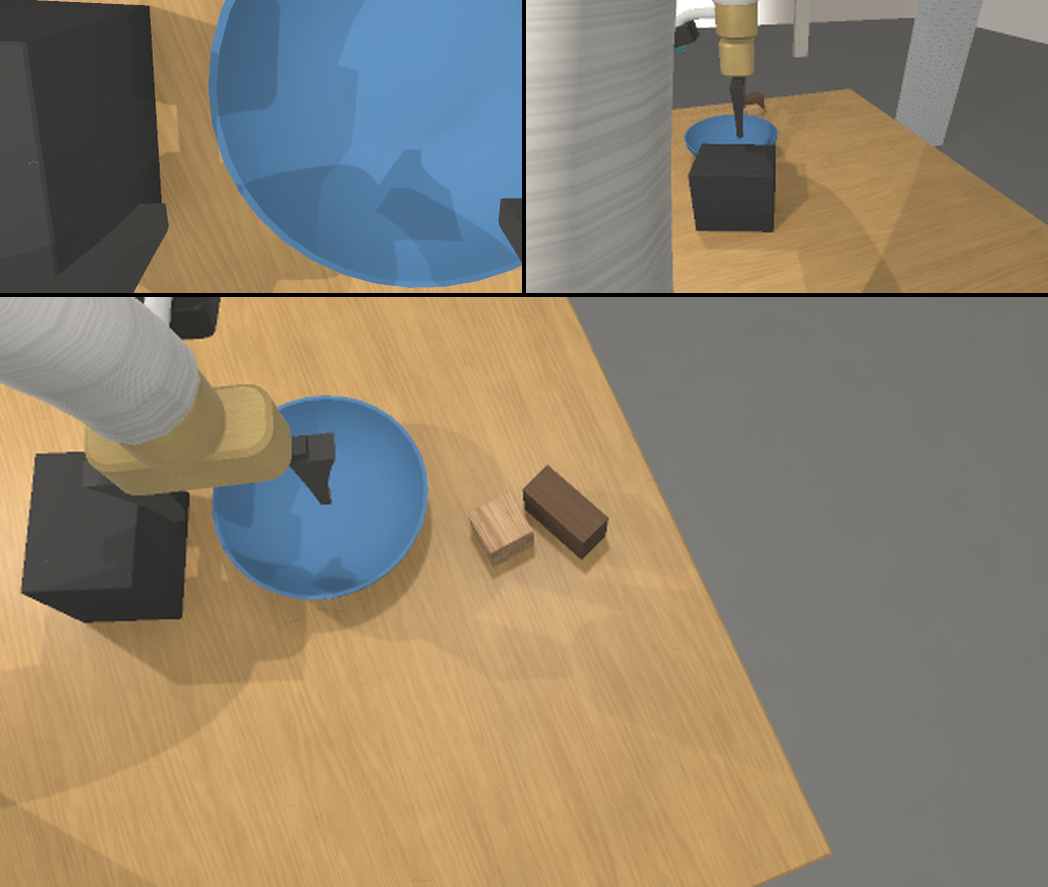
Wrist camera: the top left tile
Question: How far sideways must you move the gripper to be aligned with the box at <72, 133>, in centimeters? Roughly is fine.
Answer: left 8 centimeters

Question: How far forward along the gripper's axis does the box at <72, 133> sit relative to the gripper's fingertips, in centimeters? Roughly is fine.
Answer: 1 centimeter

